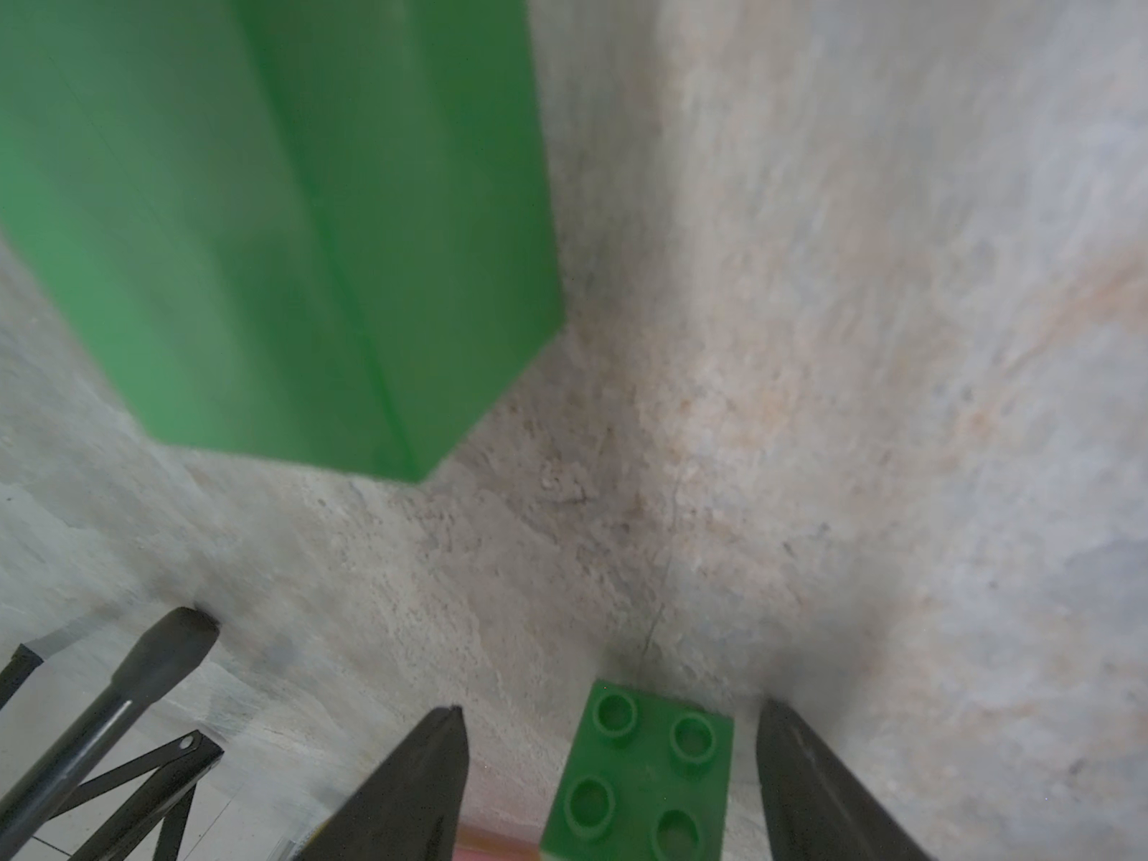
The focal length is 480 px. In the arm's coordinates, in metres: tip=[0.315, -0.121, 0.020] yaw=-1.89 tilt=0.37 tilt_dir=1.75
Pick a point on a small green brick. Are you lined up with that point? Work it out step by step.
Small green brick: pixel (645, 769)
Spot straight below the gripper: (613, 725)
Offset right in the picture ≈ 0.009 m
Offset up in the picture ≈ 0.003 m
Picture right, in the arm's axes = (cos(yaw), sin(yaw)) = (cos(-1.89), sin(-1.89)) = (-0.314, -0.949)
Picture up, in the arm's axes = (-sin(yaw), cos(yaw)) = (0.949, -0.314)
Move = offset right · picture right + offset up · picture up = 0.009 · (-0.314, -0.949) + 0.003 · (0.949, -0.314) = (0.000, -0.009) m
New position = tip + move = (0.315, -0.121) + (0.000, -0.009) = (0.315, -0.130) m
Distance to move = √(0.000² + (-0.009)²) = 0.009 m
Lined up (within 0.02 m)? 0.009 < 0.02, so yes
